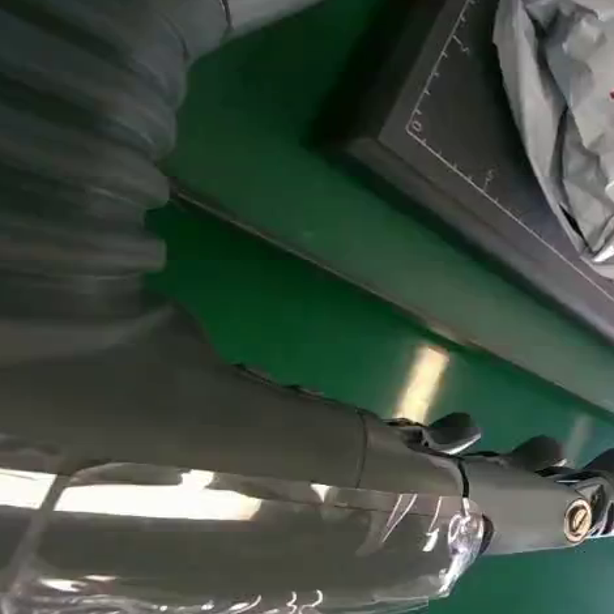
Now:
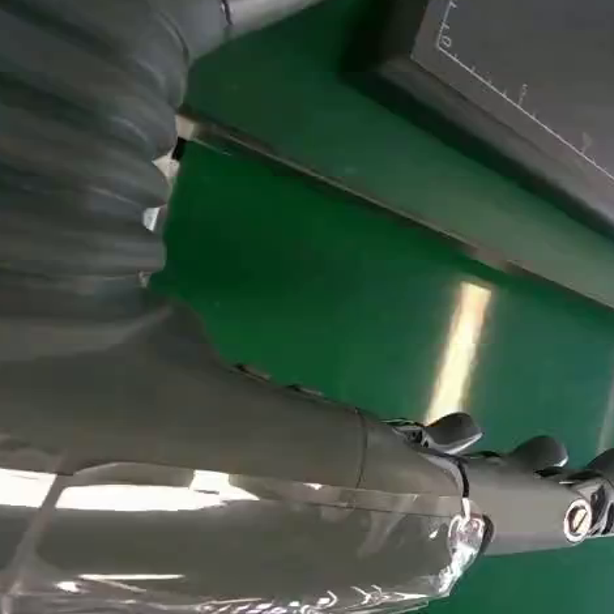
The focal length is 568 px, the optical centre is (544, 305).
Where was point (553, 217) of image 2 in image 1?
[510, 296]
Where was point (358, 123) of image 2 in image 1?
[321, 194]
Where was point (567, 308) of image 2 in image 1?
[518, 385]
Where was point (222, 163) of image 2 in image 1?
[175, 221]
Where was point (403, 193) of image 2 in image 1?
[359, 265]
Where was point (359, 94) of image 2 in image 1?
[326, 166]
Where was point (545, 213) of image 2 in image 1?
[503, 292]
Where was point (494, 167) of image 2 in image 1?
[455, 246]
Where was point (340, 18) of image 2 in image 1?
[315, 93]
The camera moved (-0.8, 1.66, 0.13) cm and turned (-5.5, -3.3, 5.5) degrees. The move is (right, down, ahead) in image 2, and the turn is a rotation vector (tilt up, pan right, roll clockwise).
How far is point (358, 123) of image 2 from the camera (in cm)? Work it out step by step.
Match in image 1: (321, 194)
Lens distortion: small
Corrected for the turn = (321, 194) rotated by (5.5, 3.3, -5.5) degrees = (341, 160)
Parallax in y = 160 - 123 = 37 px
Pixels from centre = 160 - 305 = -145 px
Depth = (focal length * move down - pixels from centre * move ahead) / parallax = (568 * 1.66 - (-145) * 0.13) / 37 = (942.88 - (-18.85)) / 37 = 961.73 / 37 = 26.0 cm
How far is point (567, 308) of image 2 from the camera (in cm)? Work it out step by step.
Match in image 1: (518, 385)
Lens distortion: small
Corrected for the turn = (518, 385) rotated by (5.5, 3.3, -5.5) degrees = (556, 331)
Parallax in y = 331 - 308 = 23 px
Pixels from centre = 331 - 305 = 26 px
Depth = (focal length * move down - pixels from centre * move ahead) / parallax = (568 * 1.66 - 26 * 0.13) / 23 = (942.88 - 3.38) / 23 = 939.5 / 23 = 40.8 cm
